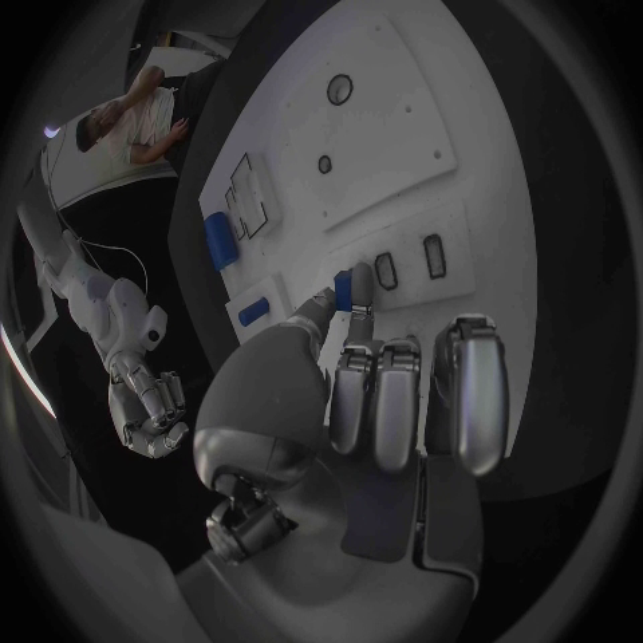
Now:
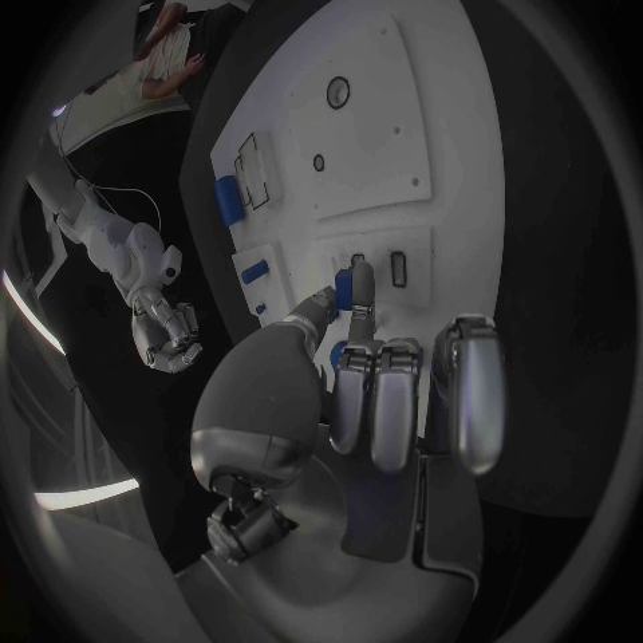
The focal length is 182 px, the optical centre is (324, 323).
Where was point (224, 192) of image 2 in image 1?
[214, 229]
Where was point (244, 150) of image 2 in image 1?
[236, 177]
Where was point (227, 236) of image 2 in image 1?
[219, 285]
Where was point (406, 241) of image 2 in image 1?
[439, 221]
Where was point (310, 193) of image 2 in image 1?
[316, 201]
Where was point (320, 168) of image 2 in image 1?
[327, 169]
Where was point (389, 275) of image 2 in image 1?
[424, 267]
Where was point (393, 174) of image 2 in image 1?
[412, 152]
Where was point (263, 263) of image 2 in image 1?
[262, 301]
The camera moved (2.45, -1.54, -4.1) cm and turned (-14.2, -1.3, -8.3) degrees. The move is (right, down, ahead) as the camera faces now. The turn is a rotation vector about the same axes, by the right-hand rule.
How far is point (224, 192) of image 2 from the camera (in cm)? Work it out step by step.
In image 1: (214, 229)
Lens distortion: too large to triangulate
Depth: about 21.8 cm
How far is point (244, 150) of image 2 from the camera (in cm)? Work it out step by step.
In image 1: (236, 177)
Lens distortion: too large to triangulate
Depth: about 16.8 cm
